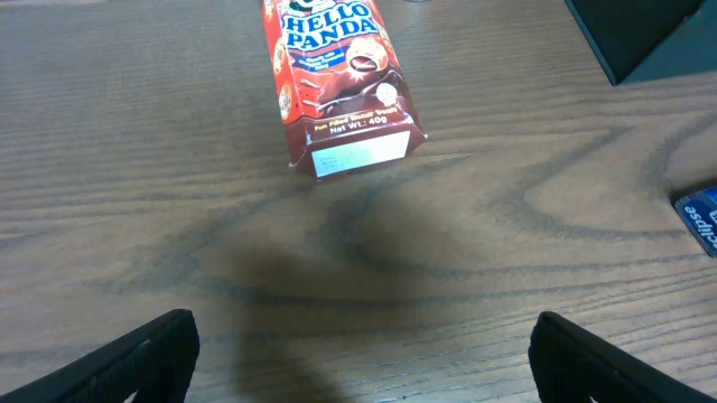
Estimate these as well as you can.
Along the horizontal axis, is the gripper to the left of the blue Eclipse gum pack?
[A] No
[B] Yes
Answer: [B]
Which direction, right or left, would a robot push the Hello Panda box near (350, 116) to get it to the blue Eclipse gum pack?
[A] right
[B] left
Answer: [A]
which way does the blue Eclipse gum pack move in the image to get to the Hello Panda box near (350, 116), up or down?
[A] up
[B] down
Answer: [A]
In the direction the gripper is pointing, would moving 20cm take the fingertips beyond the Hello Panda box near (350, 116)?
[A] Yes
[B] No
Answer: [A]
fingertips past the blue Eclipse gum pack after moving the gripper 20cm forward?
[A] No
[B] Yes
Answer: [B]
